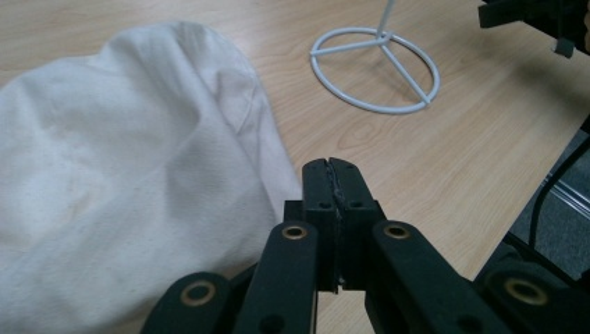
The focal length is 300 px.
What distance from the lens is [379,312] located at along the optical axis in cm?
7.2

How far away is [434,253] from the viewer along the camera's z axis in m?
0.063

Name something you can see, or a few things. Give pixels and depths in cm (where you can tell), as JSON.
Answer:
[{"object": "wire stand", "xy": [376, 68]}, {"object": "white cloth", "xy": [125, 173], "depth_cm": 20.0}]

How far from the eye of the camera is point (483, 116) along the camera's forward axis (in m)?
0.297

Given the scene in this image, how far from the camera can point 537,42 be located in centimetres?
39.8

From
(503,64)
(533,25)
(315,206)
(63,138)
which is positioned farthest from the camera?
(533,25)

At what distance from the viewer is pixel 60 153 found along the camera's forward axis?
19.8 centimetres

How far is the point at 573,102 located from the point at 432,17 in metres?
0.192

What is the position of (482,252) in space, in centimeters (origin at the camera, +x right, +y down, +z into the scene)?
(13.1, 6.0, 21.0)

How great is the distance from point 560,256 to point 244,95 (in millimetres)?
1211

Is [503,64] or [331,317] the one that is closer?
[331,317]

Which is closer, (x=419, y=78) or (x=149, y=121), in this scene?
(x=149, y=121)

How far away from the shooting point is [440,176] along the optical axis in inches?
9.66

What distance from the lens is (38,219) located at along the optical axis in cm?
17.8

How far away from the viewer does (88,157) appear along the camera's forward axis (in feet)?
0.658

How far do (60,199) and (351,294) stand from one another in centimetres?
18.8

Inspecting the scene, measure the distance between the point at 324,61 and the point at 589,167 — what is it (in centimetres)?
144.8

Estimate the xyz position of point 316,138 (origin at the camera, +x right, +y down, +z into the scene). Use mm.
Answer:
(18, -24, 251)
